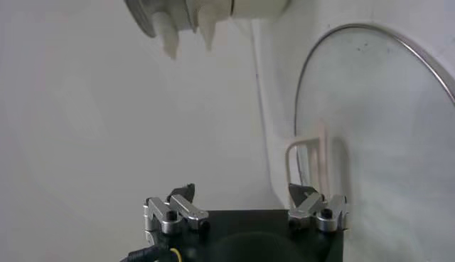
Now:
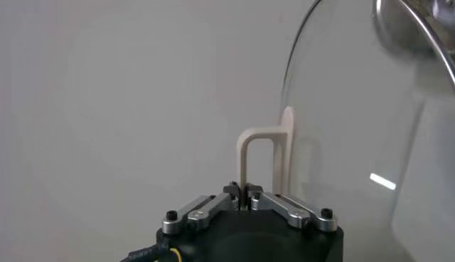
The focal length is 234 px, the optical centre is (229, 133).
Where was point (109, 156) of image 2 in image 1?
[6, 192]
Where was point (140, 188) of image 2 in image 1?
[44, 217]
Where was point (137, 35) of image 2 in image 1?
[17, 78]
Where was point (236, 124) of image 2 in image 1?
[120, 136]
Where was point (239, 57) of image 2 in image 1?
[109, 80]
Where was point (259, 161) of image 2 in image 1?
[148, 162]
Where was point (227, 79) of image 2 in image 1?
[104, 99]
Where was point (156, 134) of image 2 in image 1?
[51, 160]
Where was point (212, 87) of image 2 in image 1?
[93, 109]
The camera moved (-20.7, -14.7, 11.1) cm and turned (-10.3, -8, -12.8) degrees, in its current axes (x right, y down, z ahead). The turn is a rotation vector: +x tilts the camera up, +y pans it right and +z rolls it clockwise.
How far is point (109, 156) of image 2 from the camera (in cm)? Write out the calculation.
In image 1: (6, 192)
Lens distortion: small
Without the rotation = (6, 192) rotated by (10.3, 8, 12.8) degrees = (61, 104)
Parallax in y = 104 - 156 = -52 px
Pixels from centre = 104 - 133 = -29 px
Depth = (focal length * move down - pixels from centre * move ahead) / parallax = (234 * (-14.7) - (-29) * 11.1) / (-52) = (-3439.8 - (-321.9)) / (-52) = -3117.9 / (-52) = 60.0 cm
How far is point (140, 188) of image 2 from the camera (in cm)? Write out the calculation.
In image 1: (44, 217)
Lens distortion: small
Without the rotation = (44, 217) rotated by (10.3, 8, 12.8) degrees = (89, 133)
Parallax in y = 133 - 188 = -55 px
Pixels from centre = 133 - 133 = 0 px
Depth = (focal length * move down - pixels from centre * move ahead) / parallax = (234 * (-14.7) - 0 * 11.1) / (-55) = (-3439.8 - 0) / (-55) = -3439.8 / (-55) = 62.5 cm
